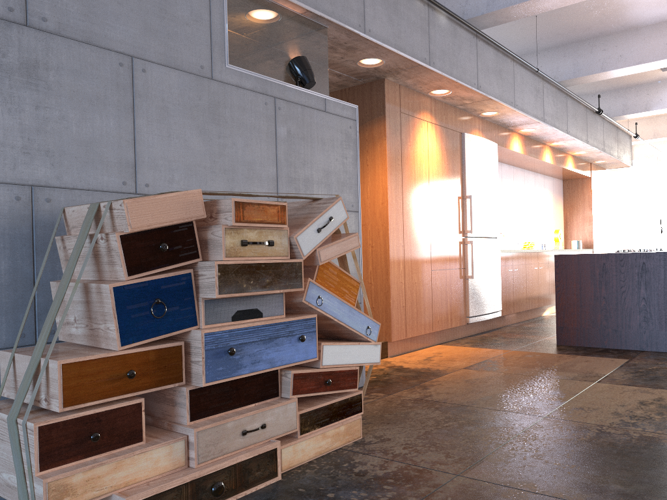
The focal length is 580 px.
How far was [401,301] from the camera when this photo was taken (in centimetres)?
574

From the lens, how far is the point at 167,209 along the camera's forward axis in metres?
2.24

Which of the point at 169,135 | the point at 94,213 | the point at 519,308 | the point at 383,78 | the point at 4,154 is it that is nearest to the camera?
the point at 94,213

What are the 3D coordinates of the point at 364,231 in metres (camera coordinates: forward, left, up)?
(5.76, -0.06, 0.31)

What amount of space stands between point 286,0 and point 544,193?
7.88 metres

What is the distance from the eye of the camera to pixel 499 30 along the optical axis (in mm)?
7699

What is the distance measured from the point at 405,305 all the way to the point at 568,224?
685cm

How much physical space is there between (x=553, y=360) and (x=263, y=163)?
3255mm

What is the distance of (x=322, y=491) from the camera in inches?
95.3

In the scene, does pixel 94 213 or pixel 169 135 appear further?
pixel 169 135

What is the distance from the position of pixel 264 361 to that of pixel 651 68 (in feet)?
24.8

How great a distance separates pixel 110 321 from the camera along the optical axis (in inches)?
83.1

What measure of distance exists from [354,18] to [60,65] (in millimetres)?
2407

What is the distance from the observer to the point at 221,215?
8.03 ft

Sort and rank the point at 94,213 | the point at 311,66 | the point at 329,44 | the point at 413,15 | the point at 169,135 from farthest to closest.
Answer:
the point at 413,15
the point at 329,44
the point at 311,66
the point at 169,135
the point at 94,213

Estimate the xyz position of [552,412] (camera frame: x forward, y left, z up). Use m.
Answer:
(3.53, -1.19, -0.92)

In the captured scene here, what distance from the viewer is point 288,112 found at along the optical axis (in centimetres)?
380

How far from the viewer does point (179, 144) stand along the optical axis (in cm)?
313

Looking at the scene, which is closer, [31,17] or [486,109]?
[31,17]

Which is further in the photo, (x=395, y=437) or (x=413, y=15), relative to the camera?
(x=413, y=15)

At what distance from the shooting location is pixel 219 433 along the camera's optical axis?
7.73 ft

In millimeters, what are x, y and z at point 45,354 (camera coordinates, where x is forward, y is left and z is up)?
(2083, 1129, -332)

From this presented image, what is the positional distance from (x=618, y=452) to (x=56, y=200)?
9.48 ft
